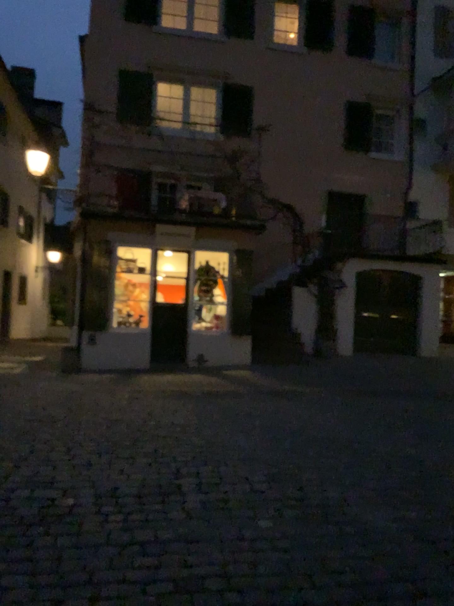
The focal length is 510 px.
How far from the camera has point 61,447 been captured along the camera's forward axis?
14.4 ft

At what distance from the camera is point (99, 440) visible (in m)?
4.64

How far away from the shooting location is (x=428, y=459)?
4.26 metres

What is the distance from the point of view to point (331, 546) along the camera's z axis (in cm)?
273

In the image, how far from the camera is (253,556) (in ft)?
8.57

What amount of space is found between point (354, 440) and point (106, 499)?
245 centimetres

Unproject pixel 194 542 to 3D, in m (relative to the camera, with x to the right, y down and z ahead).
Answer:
(-0.17, 1.32, 2.74)

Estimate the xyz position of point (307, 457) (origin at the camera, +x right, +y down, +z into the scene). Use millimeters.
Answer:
(676, 1333, 4223)

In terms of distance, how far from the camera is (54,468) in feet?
12.7

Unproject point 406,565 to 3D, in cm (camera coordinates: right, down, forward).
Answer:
(91, 136, 256)

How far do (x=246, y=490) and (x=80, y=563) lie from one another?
4.30ft

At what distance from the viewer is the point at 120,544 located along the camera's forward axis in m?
2.68

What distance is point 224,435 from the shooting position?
4828mm

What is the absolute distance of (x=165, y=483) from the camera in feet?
11.8
